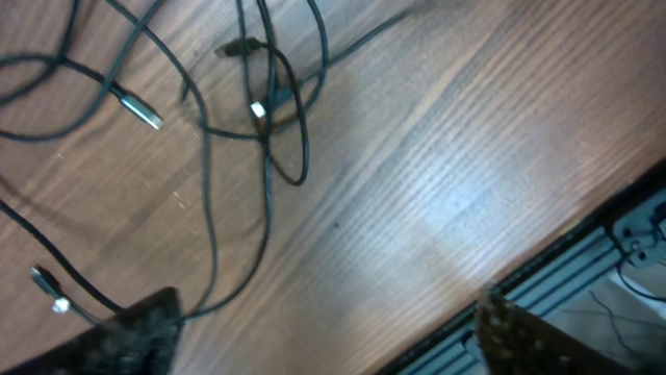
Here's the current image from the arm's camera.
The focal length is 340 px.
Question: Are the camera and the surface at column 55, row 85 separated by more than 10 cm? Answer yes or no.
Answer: yes

